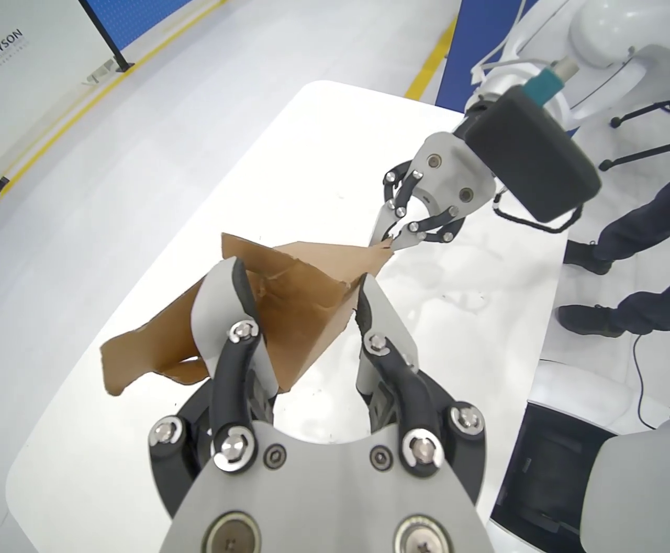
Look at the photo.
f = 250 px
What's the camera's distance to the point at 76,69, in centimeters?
The camera is separated from the point at 76,69 by 177.5 cm.
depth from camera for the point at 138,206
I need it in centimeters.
Seen from the camera, the point at 138,206 lies at a depth of 141.3 cm.
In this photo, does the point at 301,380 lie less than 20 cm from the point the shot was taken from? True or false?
false
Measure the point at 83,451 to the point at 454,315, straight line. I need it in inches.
The point at 83,451 and the point at 454,315 are 22.0 in apart.
